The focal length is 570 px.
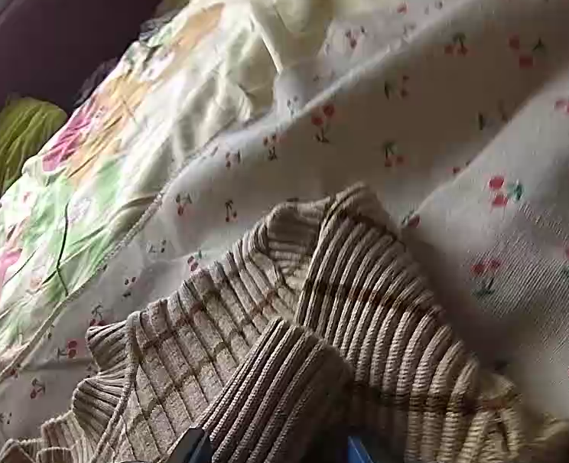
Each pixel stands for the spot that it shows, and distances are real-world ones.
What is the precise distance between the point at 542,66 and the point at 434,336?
0.135 meters

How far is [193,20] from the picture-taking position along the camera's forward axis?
0.682m

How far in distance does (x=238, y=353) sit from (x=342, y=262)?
63 mm

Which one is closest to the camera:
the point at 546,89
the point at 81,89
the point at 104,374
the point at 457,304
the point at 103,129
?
the point at 457,304

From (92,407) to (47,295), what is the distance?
172 millimetres

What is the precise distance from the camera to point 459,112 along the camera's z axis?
23.2 centimetres

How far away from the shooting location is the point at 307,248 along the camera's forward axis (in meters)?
0.240

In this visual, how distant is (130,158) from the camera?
1.602 ft

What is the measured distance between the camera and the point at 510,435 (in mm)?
114

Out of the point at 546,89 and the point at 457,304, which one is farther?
the point at 546,89

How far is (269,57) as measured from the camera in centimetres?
39.7

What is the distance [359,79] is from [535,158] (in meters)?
0.098

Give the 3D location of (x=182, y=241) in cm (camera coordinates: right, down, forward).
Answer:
(-6.0, 0.5, 33.3)

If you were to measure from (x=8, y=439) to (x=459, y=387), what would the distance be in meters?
0.307

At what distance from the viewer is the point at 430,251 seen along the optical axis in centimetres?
20.0

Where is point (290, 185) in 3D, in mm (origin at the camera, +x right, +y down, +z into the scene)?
(3, -23, 283)

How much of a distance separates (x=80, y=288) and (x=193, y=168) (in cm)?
11.3

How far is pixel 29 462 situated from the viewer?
28.6cm

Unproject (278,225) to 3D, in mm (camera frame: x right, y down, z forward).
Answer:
(-3, -3, 251)

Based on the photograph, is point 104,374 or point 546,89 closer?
point 546,89

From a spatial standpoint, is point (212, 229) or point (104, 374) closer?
point (104, 374)

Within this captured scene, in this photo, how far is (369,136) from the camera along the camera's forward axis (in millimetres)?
255

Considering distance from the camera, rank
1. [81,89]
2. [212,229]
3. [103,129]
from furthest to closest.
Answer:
[81,89] > [103,129] > [212,229]
